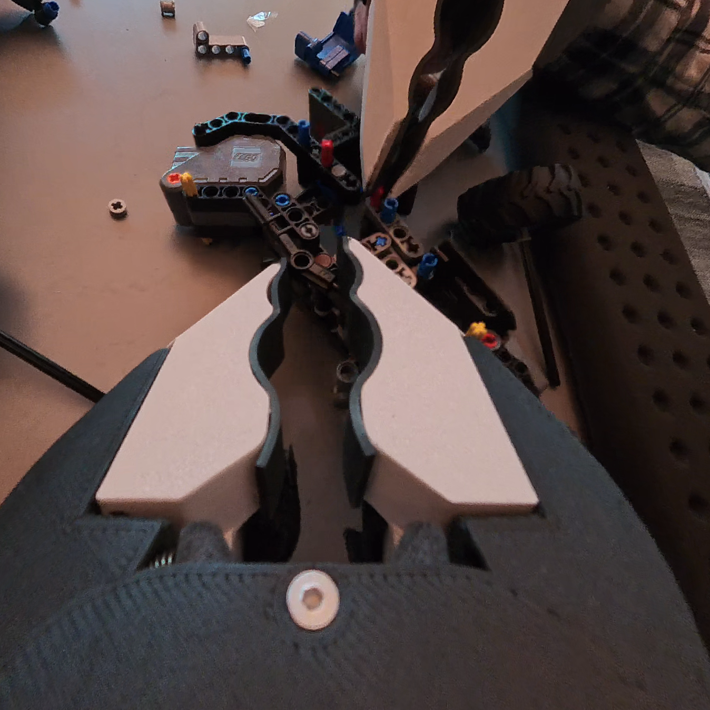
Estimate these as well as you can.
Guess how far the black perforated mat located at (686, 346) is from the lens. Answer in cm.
23.1 cm
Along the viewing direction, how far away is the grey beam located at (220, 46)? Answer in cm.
21.6 cm
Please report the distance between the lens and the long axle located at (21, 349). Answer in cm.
13.3 cm
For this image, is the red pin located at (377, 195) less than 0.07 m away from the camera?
nope
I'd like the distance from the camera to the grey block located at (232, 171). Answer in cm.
15.9 cm
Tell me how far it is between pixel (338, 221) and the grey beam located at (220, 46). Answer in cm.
15.1 cm
